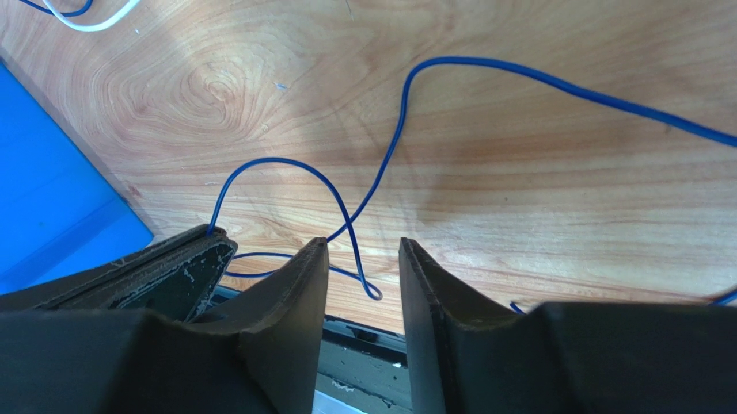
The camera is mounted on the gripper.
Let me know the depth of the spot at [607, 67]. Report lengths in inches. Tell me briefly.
Looking through the camera, the spot at [607, 67] is about 3.3 inches away.

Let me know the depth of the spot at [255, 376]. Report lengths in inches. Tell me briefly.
Looking through the camera, the spot at [255, 376] is about 2.3 inches away.

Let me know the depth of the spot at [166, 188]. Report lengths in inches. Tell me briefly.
Looking through the camera, the spot at [166, 188] is about 10.6 inches away.

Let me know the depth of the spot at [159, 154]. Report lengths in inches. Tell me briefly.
Looking through the camera, the spot at [159, 154] is about 9.5 inches away.

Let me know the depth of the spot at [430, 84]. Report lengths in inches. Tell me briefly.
Looking through the camera, the spot at [430, 84] is about 4.3 inches away.

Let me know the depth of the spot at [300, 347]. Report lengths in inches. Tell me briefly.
Looking through the camera, the spot at [300, 347] is about 3.8 inches away.

